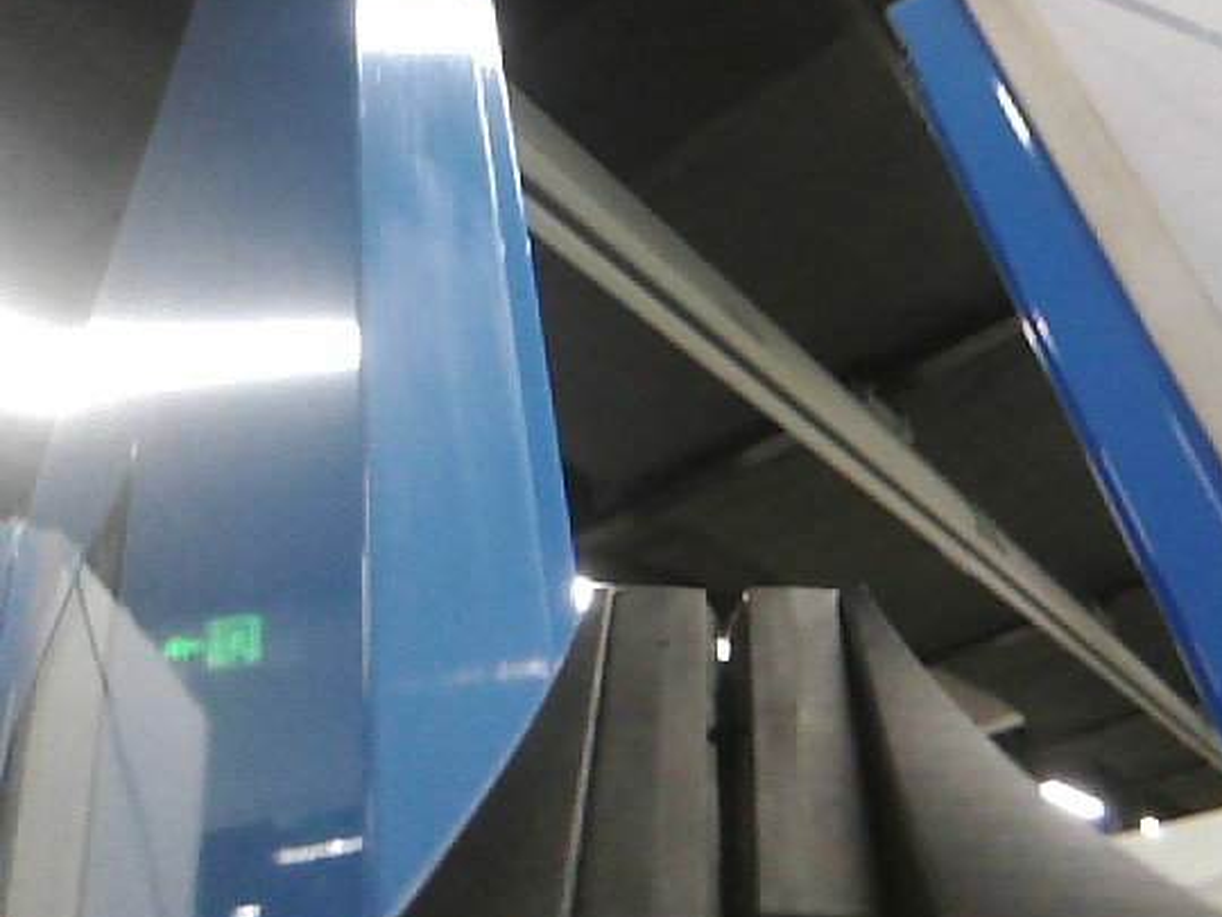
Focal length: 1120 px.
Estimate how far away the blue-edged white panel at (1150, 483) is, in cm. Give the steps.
True size ≈ 5.9 cm
Endpoints: (1109, 504), (1215, 453)
Apparent size = sqrt((1215 - 1109)^2 + (504 - 453)^2) = 118 px
Depth = focal length * true size / apparent size = 1120 * 5.9 / 118 = 56.0 cm
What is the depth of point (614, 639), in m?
0.101
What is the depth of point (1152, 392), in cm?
54.9
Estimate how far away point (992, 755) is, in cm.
8.6
